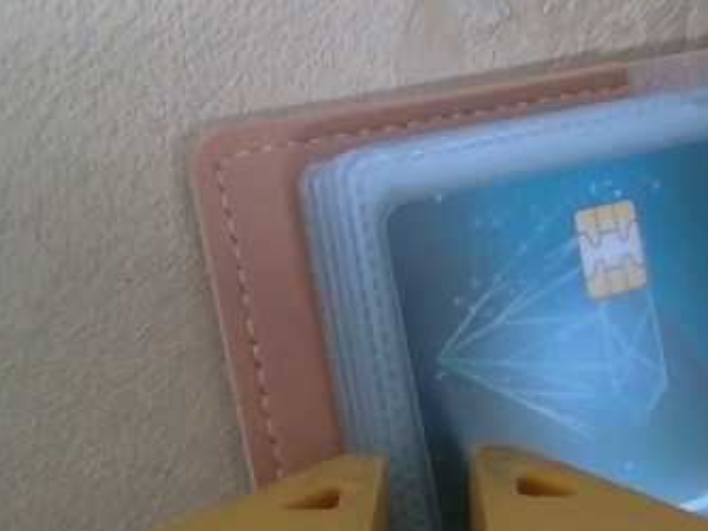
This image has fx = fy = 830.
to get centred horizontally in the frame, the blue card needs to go left.
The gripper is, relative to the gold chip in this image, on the left.
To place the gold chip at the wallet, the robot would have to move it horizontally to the left in the image.
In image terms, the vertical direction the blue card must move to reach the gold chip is up.
